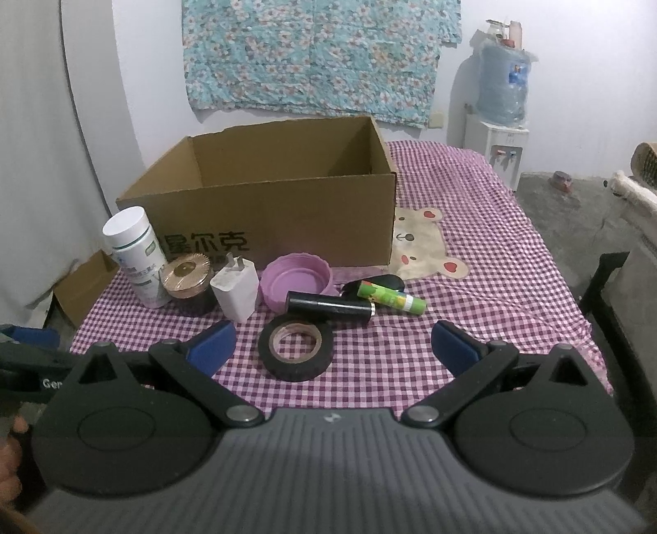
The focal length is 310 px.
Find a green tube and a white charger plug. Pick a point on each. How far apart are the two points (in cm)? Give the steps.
Green tube: pixel (389, 297), depth ≈ 29.2 cm
White charger plug: pixel (236, 284), depth ≈ 28.1 cm
Offset across the image ≈ 14.6 cm
Depth offset = 29.2 − 28.1 = 1.1 cm
Total distance = √(offset across the image² + depth offset²) = √(14.6² + 1.1²) = 14.6 cm
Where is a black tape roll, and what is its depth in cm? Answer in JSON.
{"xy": [299, 369], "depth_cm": 24.8}
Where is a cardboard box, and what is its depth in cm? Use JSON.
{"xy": [265, 192], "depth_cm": 29.6}
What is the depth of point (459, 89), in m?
1.370
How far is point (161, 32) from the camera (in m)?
1.006
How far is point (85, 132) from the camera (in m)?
0.926
